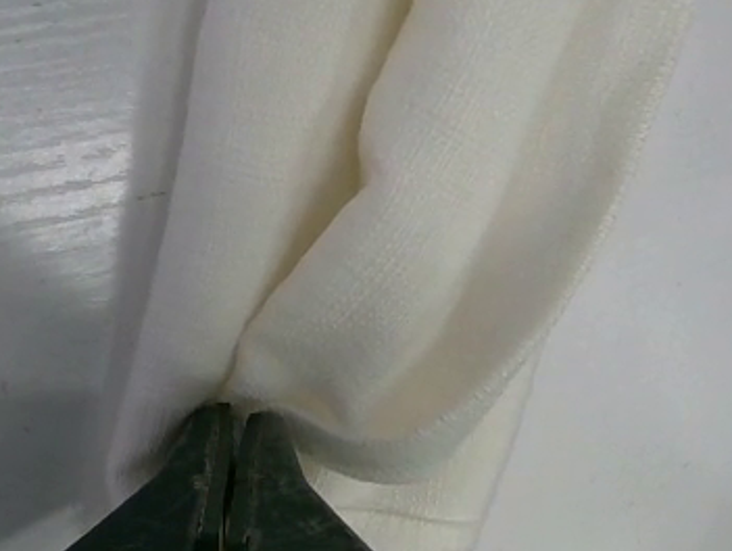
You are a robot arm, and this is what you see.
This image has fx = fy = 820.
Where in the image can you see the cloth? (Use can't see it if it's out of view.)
(434, 138)
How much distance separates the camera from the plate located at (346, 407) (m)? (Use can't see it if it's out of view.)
can't see it
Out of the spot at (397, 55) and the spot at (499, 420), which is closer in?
The spot at (397, 55), it seems.
